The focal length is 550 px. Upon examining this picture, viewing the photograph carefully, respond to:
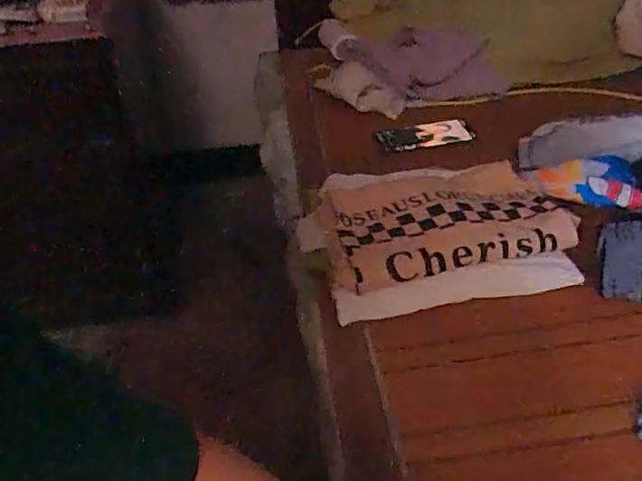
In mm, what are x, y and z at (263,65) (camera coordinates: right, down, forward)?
(-120, -365, 1141)

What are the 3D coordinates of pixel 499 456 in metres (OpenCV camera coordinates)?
(0.155, 0.187, 0.474)

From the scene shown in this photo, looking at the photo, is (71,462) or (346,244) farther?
(346,244)

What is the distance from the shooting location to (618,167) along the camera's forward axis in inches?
28.00

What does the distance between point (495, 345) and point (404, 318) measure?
9.8cm

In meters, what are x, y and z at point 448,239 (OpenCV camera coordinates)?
(0.144, -0.002, 0.620)

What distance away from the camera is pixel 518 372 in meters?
0.55

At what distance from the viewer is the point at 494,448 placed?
1.578 feet

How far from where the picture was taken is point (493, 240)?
24.61 inches

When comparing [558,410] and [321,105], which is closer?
[558,410]

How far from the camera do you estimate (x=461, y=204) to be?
2.168 ft

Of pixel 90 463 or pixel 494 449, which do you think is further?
pixel 494 449

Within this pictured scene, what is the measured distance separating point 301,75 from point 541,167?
0.56 m

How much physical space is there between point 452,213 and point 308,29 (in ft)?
2.41

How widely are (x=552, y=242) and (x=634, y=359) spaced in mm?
157

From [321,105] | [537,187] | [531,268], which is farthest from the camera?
[321,105]

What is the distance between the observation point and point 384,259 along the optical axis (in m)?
0.61

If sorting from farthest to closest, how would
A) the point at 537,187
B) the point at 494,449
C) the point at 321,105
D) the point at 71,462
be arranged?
the point at 321,105 > the point at 537,187 > the point at 494,449 > the point at 71,462

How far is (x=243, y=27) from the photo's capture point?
1.17m

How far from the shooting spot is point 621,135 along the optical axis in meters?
0.76

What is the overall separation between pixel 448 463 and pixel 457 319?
0.17 m

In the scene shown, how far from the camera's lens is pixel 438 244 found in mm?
614

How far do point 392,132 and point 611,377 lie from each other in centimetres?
53.1
